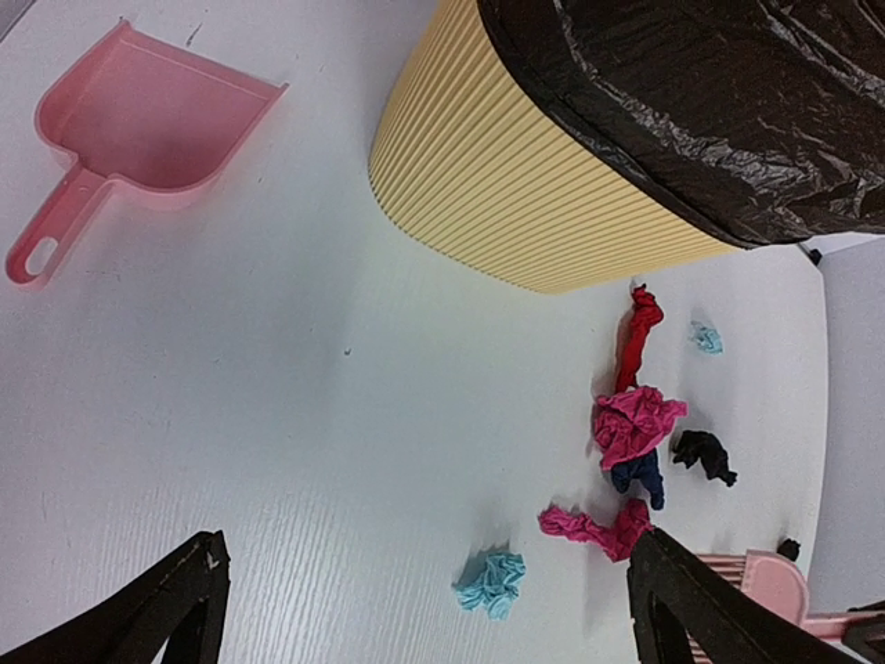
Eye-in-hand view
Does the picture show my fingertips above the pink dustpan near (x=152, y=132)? No.
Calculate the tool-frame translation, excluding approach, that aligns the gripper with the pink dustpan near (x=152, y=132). 7.1 inches to the left and 3.6 inches up.
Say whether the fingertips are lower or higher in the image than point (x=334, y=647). Higher.
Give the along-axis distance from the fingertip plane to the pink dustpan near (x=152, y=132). 8.6 inches.
